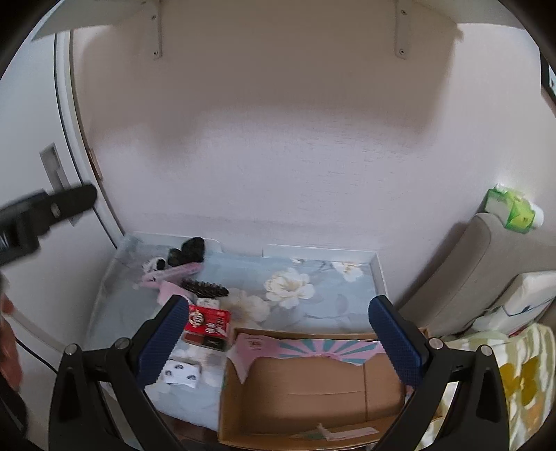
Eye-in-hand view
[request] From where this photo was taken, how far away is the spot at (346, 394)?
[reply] 10.6 in, roughly.
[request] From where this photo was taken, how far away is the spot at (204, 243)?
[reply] 18.8 in, roughly.
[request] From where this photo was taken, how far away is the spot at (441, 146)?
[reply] 10.6 in, roughly.
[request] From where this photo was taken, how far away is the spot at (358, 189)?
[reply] 15.0 in, roughly.
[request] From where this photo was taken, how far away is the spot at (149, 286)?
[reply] 15.8 in, roughly.
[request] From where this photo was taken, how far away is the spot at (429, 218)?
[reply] 14.9 in, roughly.
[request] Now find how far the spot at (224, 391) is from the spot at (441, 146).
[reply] Somewhere around 19.5 in.
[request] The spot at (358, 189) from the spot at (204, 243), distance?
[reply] It's about 13.8 in.
